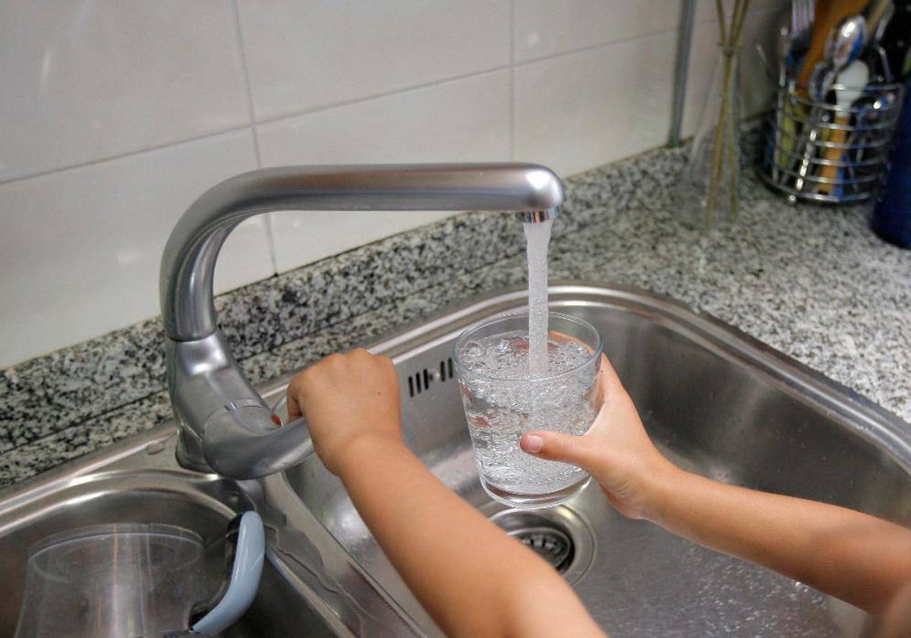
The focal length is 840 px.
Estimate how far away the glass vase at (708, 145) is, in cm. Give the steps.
Edges: (719, 54), (714, 229)
True size ~ 22.9 cm
Size in the image = sqrt((719 - 714)**2 + (229 - 54)**2) = 175 px
Depth = focal length * true size / size in the image = 840 * 22.9 / 175 = 109.9 cm
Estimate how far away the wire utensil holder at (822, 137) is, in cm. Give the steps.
Edges: (763, 135), (894, 135)
True size ~ 17.6 cm
Size in the image = 894 - 763 = 131 px
Depth = focal length * true size / size in the image = 840 * 17.6 / 131 = 112.9 cm
